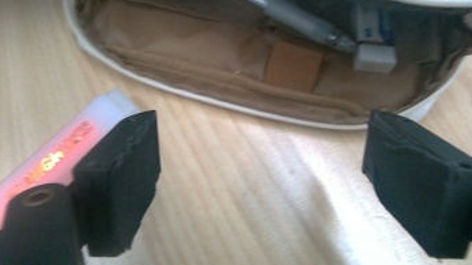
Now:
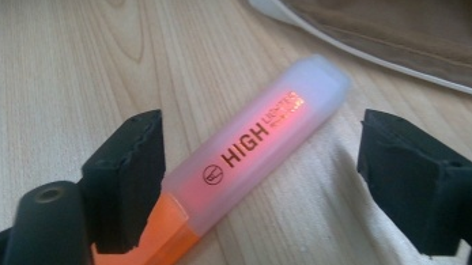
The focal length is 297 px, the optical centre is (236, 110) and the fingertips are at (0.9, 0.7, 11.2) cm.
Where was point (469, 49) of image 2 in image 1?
[232, 74]
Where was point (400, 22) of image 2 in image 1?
[188, 55]
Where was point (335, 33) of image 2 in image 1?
[135, 67]
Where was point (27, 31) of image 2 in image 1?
out of view
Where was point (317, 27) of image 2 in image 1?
[120, 64]
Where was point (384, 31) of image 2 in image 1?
[174, 63]
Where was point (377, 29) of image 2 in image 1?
[168, 62]
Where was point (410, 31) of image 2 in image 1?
[193, 62]
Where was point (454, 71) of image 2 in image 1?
[224, 92]
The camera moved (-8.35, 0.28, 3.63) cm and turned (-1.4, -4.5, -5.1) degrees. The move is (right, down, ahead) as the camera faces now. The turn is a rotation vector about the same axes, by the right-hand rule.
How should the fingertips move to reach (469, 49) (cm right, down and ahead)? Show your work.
Match in image 1: (232, 74)
Lens distortion: small
With the camera's turn undone = (232, 74) rotated by (1.4, 4.5, 5.1) degrees = (259, 67)
Disparity in x = 259 - 469 = -210 px
Pixels from centre = 259 - 236 = 23 px
Depth = (focal length * move right - pixels from centre * move ahead) / disparity = (297 * (-8.35) - 23 * 3.63) / (-210) = (-2479.95 - 83.49) / (-210) = -2563.44 / (-210) = 12.2 cm
Right of the camera: about 9.7 cm
Down from the camera: about -2.6 cm
Offset = (right, down, depth) - fingertips = (9.7, -2.6, 12.2) - (0.9, 0.7, 11.2) = (8.8, -3.3, 1.0) cm
Between the fingers? no
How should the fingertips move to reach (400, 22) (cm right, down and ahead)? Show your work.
Match in image 1: (188, 55)
Lens distortion: small
With the camera's turn undone = (188, 55) rotated by (1.4, 4.5, 5.1) degrees = (217, 45)
Disparity in x = 217 - 400 = -183 px
Pixels from centre = 217 - 236 = -19 px
Depth = (focal length * move right - pixels from centre * move ahead) / disparity = (297 * (-8.35) - (-19) * 3.63) / (-183) = (-2479.95 - (-68.97)) / (-183) = -2410.98 / (-183) = 13.2 cm
Right of the camera = (x - centre x) * depth / focal length = (400 - 236) * 13.2 / 297 = 7.3 cm
Down from the camera = (y - centre y) * depth / focal length = (22 - 110) * 13.2 / 297 = -3.9 cm
Offset = (right, down, depth) - fingertips = (7.3, -3.9, 13.2) - (0.9, 0.7, 11.2) = (6.4, -4.6, 2.0) cm
Between the fingers? no
